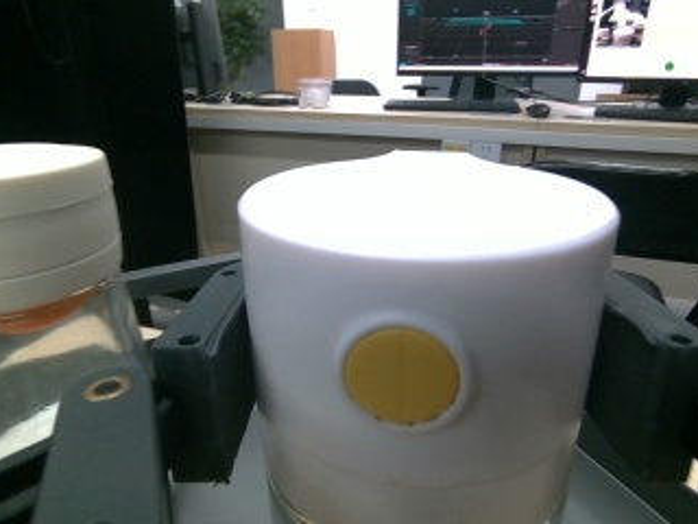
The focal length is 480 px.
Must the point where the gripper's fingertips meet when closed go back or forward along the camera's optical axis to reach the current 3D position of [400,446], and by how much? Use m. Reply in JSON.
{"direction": "back", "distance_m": 0.042}

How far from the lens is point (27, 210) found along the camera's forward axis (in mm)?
138

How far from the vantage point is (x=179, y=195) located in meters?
1.476

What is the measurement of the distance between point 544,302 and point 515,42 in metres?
1.719

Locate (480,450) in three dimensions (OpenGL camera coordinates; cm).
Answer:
(2.0, -2.8, -7.0)

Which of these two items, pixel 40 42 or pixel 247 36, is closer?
pixel 40 42

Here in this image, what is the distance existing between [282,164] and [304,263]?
5.413 feet

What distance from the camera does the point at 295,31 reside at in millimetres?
3841

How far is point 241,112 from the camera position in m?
1.617

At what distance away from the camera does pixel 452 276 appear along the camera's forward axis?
59 millimetres

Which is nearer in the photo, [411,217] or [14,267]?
[411,217]

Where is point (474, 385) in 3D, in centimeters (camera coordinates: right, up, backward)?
(1.7, -1.7, -6.5)

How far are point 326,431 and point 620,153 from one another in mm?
1431

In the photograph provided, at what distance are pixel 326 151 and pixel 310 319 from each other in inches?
61.67

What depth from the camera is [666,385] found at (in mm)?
71

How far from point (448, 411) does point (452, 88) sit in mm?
1917

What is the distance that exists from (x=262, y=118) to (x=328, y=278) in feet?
5.335

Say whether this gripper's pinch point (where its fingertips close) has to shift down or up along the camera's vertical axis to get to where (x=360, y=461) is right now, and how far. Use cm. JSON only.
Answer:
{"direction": "down", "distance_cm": 2.4}

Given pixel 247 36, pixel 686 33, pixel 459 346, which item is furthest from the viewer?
pixel 247 36

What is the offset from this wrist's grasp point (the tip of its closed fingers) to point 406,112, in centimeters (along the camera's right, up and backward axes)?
(17.2, 48.3, -139.7)

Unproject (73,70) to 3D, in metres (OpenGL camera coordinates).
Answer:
(-0.781, 0.541, -1.366)

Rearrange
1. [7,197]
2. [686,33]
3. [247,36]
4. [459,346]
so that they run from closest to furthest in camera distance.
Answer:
1. [459,346]
2. [7,197]
3. [686,33]
4. [247,36]

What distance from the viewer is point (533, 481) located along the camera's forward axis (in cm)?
7.6

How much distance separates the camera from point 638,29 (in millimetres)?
1369

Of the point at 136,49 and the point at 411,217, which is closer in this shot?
the point at 411,217

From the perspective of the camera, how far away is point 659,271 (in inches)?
47.61

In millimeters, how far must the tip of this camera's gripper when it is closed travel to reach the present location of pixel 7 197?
113
